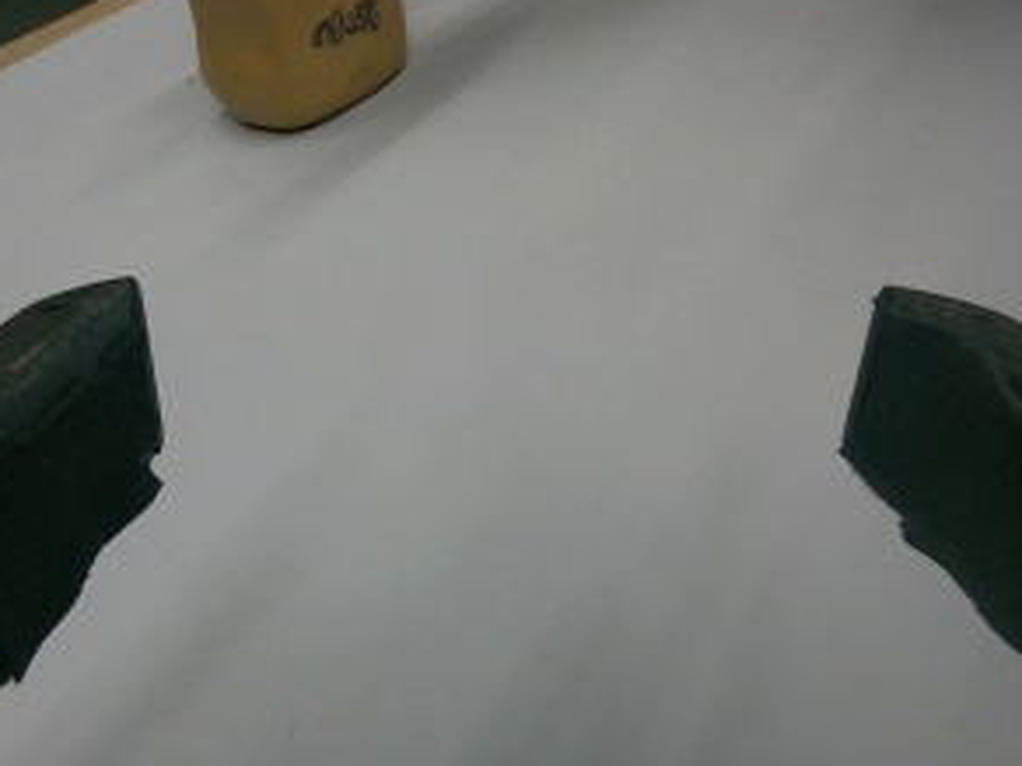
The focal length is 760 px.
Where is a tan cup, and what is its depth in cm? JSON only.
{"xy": [295, 5], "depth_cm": 26.3}
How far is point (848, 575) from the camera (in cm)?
14.1
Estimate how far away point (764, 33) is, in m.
0.298
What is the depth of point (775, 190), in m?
0.227
